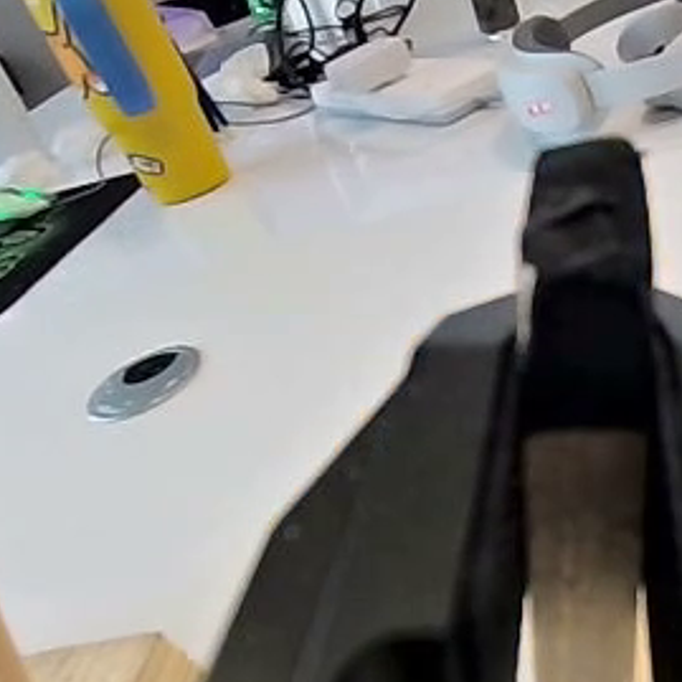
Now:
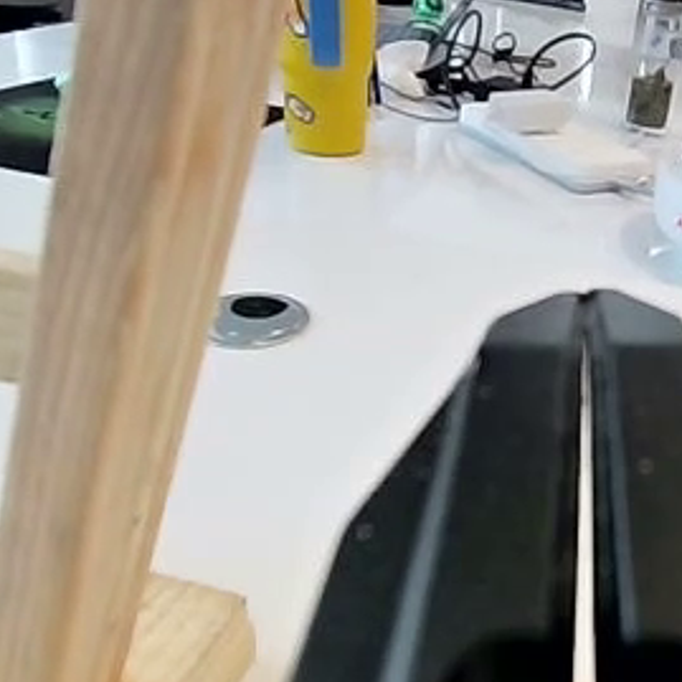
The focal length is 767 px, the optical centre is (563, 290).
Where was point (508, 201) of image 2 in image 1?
[376, 162]
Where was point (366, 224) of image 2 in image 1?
[243, 243]
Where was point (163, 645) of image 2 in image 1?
out of view
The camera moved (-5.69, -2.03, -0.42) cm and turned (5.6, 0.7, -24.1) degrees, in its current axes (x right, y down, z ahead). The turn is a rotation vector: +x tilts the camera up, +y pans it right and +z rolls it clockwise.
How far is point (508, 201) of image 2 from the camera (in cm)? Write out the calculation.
In image 1: (376, 162)
Lens distortion: small
Without the rotation = (376, 162) rotated by (-5.6, -0.7, 24.1) degrees = (422, 170)
Shift in x = 422 - 508 = -86 px
Pixels from centre = 422 - 563 = -141 px
Depth = (focal length * move right - pixels from centre * move ahead) / shift = (767 * (-5.69) - (-141) * (-0.42)) / (-86) = (-4364.23 - 59.22) / (-86) = -4423.45 / (-86) = 51.4 cm
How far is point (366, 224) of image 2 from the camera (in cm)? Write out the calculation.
In image 1: (243, 243)
Lens distortion: small
Without the rotation = (243, 243) rotated by (-5.6, -0.7, 24.1) degrees = (267, 188)
Shift in x = 267 - 366 = -99 px
Pixels from centre = 267 - 563 = -296 px
Depth = (focal length * move right - pixels from centre * move ahead) / shift = (767 * (-5.69) - (-296) * (-0.42)) / (-99) = (-4364.23 - 124.32) / (-99) = -4488.55 / (-99) = 45.3 cm
